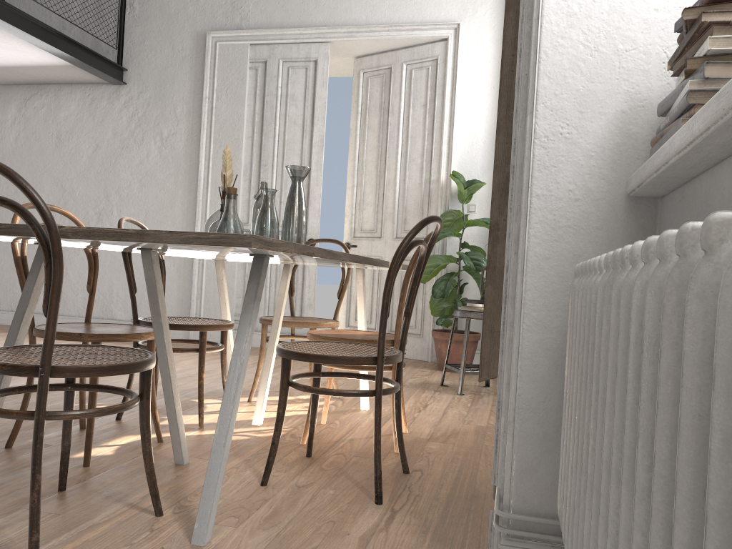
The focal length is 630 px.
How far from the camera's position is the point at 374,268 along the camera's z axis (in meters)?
3.26

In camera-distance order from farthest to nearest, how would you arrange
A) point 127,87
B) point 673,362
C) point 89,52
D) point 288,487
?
1. point 127,87
2. point 89,52
3. point 288,487
4. point 673,362

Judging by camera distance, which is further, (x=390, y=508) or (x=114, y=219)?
(x=114, y=219)

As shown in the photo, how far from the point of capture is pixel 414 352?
560 centimetres

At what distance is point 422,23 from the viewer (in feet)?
18.2

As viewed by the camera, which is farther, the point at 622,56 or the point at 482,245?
the point at 482,245

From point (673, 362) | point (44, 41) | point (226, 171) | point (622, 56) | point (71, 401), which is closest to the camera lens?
point (673, 362)

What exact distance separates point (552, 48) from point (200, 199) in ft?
16.4

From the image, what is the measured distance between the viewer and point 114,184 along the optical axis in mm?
6240

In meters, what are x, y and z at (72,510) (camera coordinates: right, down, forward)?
(-0.82, 0.65, 1.77)

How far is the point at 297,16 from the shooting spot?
5.81 metres

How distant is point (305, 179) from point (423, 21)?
173 cm

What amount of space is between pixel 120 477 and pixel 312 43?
4677 mm

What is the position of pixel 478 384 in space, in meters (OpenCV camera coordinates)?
(0.79, 0.73, 4.45)

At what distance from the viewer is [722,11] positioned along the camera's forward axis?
3.40 ft

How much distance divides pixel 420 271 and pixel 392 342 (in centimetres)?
45

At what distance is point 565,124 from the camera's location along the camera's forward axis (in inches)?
55.4

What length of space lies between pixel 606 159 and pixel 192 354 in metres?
4.24

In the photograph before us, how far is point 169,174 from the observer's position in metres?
6.10

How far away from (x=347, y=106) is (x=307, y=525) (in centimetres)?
4539

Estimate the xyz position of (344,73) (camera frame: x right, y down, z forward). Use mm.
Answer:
(-229, -2166, 6644)

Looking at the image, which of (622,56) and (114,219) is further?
(114,219)

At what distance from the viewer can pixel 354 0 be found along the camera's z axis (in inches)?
224
